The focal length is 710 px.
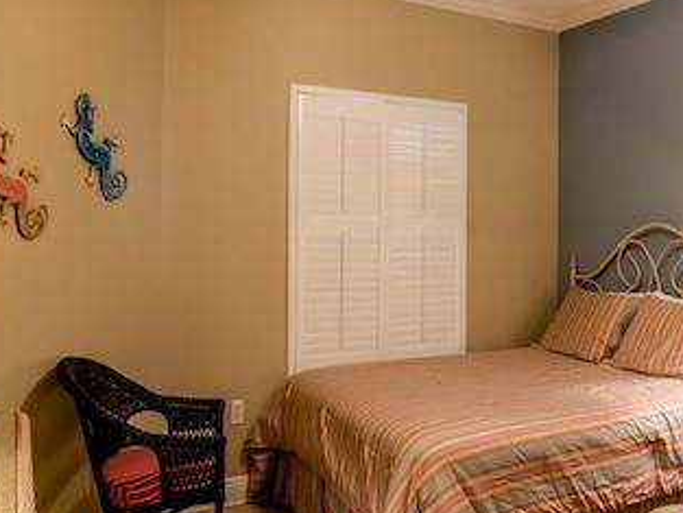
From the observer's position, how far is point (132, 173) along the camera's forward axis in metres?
3.34

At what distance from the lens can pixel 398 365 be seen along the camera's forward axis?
144 inches

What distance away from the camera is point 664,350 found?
3.33 meters

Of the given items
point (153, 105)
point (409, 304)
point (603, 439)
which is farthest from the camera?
point (409, 304)

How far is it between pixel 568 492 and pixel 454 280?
6.08 ft

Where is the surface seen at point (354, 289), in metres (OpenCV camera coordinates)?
(0.09, 0.18, 3.95)

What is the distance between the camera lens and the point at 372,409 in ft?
9.43

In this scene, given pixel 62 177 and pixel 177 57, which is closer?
pixel 62 177

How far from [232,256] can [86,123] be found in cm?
98

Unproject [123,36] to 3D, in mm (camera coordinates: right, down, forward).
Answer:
(-943, -972, 3232)

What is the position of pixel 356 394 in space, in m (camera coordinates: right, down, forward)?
(0.08, 0.59, 3.11)

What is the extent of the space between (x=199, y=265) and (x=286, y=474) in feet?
3.68

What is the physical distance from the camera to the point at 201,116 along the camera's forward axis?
3.58 meters

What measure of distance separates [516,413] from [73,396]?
1639 mm

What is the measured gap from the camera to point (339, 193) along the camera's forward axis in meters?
3.90

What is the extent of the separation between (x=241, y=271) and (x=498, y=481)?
179 cm

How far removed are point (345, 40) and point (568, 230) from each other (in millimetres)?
1851

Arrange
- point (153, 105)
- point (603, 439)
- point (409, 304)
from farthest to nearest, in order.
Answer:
point (409, 304), point (153, 105), point (603, 439)

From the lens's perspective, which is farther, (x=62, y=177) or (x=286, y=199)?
(x=286, y=199)

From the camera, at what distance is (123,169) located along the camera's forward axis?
3.28 meters

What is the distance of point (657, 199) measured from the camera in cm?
380

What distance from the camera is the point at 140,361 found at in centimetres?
341

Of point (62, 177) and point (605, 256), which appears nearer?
point (62, 177)
